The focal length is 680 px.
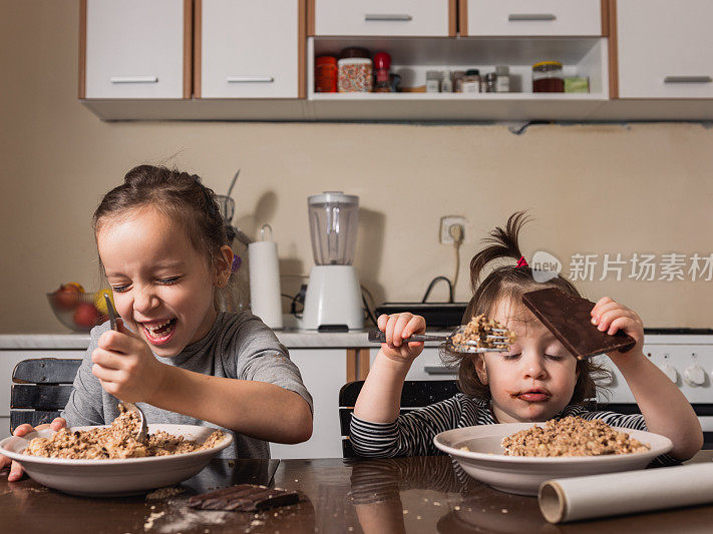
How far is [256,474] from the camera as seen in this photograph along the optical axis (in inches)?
30.7

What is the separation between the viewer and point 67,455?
69cm

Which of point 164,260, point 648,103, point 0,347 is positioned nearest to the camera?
point 164,260

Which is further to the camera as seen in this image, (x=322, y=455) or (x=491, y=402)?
(x=322, y=455)

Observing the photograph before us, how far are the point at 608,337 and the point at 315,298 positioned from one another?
4.80ft

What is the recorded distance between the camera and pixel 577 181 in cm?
255

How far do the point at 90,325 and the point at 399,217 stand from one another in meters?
1.13

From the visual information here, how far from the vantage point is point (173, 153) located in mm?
2514

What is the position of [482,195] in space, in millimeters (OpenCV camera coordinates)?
(471, -266, 2538)

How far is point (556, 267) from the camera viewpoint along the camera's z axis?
2.49 meters

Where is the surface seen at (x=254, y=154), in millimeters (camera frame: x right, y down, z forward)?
(-380, -418, 2525)

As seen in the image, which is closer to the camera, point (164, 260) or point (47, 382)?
point (164, 260)

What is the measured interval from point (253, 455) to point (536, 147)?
1.84 metres

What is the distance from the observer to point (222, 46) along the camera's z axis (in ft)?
7.14

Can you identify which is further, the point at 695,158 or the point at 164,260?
the point at 695,158

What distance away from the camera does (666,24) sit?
221 centimetres

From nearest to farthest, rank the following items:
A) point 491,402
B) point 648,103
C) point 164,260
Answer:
point 164,260 < point 491,402 < point 648,103

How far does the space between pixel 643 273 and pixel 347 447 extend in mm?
1862

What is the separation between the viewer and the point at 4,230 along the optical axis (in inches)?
97.9

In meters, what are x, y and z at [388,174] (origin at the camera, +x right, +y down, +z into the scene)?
(0.12, -0.34, 2.54)

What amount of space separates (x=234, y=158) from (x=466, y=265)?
950 millimetres

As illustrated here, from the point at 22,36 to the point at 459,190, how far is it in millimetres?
1724

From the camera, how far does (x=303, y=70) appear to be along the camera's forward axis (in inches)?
85.9
